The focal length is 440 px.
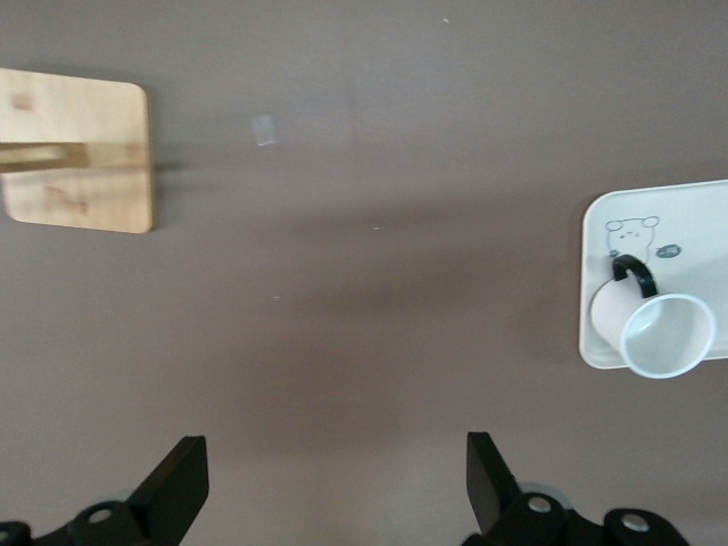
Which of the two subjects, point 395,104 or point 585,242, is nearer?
point 395,104

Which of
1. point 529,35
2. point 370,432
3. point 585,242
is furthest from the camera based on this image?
point 370,432

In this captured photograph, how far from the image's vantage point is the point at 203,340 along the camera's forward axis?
21.62 inches

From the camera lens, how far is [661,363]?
0.478m

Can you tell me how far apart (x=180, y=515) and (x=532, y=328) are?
0.480 m

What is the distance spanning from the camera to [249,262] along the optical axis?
518 mm

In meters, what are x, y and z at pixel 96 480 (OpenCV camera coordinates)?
(-0.384, 0.287, 0.617)

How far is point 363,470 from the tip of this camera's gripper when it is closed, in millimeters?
481

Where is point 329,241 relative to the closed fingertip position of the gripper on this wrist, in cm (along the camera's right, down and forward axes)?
(-3.4, -10.4, 34.4)

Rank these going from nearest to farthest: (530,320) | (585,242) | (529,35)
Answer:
(529,35) → (585,242) → (530,320)

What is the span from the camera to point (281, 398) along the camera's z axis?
57.1cm

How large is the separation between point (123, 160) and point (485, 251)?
0.416 meters

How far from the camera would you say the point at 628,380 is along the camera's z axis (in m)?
0.554

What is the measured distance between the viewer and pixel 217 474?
609 mm

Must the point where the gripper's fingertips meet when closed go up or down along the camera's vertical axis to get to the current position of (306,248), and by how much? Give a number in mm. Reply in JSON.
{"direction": "up", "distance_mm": 96}

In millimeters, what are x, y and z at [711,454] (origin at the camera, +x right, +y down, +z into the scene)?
(458, 235, 582)

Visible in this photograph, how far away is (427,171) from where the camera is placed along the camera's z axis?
1.585 ft

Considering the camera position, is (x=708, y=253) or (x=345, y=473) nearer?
(x=708, y=253)

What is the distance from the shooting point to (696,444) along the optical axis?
22.76 inches

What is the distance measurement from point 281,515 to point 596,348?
48.6cm

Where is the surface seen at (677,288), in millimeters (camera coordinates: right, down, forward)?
(366, 12, 516)

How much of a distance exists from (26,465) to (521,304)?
70.5 centimetres

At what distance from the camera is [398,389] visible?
1.847 ft

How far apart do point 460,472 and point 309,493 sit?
211 mm

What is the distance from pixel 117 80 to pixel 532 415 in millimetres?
626

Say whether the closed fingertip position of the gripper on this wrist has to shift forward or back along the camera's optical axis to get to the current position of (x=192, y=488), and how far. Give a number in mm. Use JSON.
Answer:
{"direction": "back", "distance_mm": 27}

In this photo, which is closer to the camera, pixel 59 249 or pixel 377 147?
pixel 377 147
